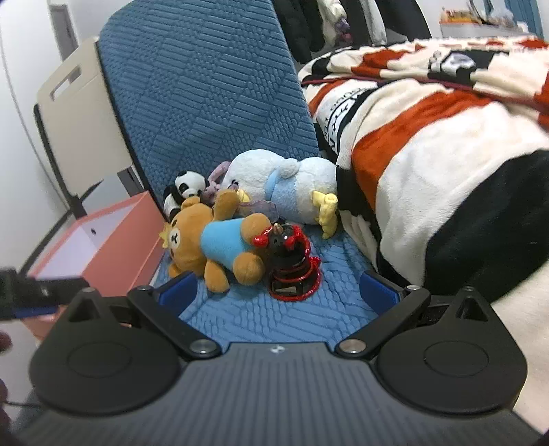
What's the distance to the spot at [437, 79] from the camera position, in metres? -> 0.280 m.
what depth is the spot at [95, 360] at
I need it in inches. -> 1.7 in.
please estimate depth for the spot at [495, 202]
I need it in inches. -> 4.4 in.
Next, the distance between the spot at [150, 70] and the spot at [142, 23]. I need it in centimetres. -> 11.1 cm.
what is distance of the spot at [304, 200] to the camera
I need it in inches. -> 14.0 in.
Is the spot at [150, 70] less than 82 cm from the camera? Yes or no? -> Yes.
